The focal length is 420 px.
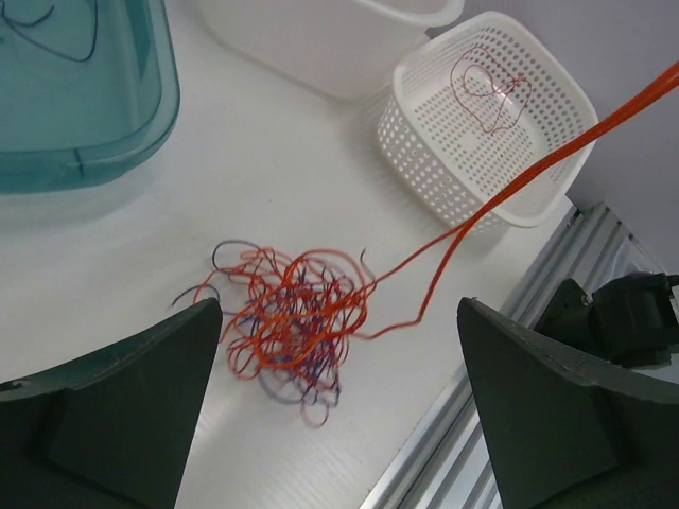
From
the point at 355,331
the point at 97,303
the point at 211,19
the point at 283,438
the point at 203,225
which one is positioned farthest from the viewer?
the point at 211,19

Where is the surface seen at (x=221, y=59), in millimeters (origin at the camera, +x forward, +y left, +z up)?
(461, 135, 225)

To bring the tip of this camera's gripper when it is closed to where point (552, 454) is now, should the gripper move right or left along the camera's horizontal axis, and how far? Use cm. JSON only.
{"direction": "right", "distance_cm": 4.4}

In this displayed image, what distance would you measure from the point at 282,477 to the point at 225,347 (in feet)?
0.372

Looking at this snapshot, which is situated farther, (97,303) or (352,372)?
(352,372)

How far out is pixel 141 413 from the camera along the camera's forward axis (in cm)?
9.2

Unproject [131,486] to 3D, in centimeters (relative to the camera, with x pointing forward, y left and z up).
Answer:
(8.8, 4.5, -4.8)

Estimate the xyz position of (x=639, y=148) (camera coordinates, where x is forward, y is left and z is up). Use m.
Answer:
(0.615, -0.444, 0.167)

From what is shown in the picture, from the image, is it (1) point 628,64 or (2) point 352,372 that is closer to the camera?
(2) point 352,372

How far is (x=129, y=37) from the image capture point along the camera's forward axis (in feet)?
1.307

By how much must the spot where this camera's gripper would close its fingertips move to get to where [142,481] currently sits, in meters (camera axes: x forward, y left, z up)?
(-0.057, 0.043, -0.033)

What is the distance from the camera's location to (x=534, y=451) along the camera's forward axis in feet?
0.299

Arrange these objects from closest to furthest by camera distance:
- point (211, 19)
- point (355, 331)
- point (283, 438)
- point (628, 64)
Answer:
1. point (283, 438)
2. point (355, 331)
3. point (211, 19)
4. point (628, 64)

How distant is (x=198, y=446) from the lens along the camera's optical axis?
31.1 cm

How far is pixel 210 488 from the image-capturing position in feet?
0.996

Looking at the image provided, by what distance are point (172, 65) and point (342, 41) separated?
0.174 metres

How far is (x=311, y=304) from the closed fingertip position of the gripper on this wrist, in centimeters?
24.5

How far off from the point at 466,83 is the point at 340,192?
1.076ft

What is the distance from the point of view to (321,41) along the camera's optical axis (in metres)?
0.426

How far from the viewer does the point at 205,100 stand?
0.432 metres

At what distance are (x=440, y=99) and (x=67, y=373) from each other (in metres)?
0.609

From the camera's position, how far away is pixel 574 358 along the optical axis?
91mm

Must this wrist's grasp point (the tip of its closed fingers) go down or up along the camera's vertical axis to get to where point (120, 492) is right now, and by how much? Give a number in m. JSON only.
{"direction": "down", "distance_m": 0.030}

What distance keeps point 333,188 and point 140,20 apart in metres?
0.236

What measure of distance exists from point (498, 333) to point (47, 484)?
102 mm

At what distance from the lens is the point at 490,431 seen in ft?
0.384

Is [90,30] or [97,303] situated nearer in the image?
[97,303]
